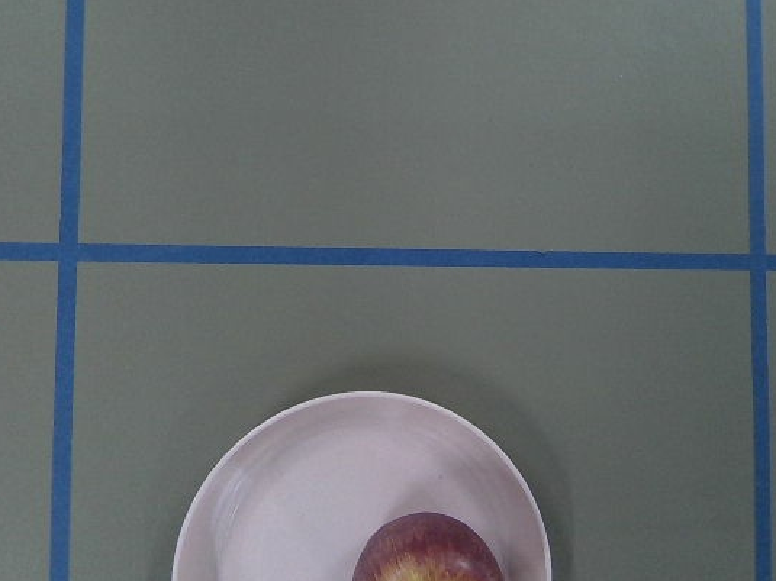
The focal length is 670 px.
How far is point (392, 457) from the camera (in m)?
0.38
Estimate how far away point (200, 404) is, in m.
0.38
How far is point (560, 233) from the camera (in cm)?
39.8
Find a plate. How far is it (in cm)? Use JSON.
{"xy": [280, 522], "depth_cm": 37.4}
